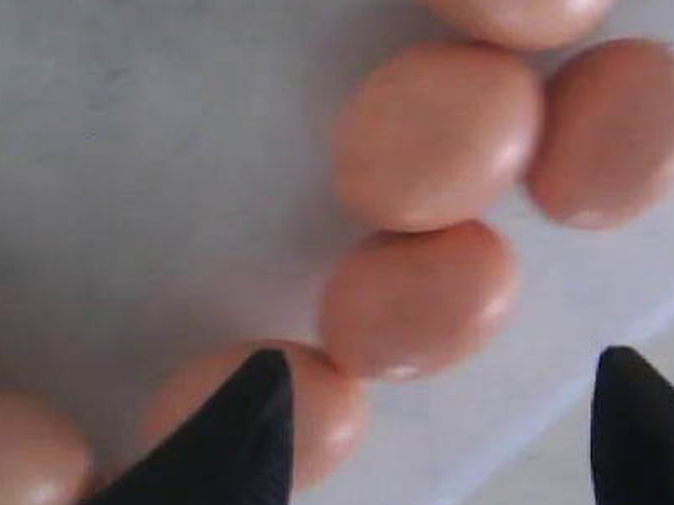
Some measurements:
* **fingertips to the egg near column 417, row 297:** 8.3 centimeters.
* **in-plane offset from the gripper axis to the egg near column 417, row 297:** Left 0.7 centimeters / down 2.5 centimeters.
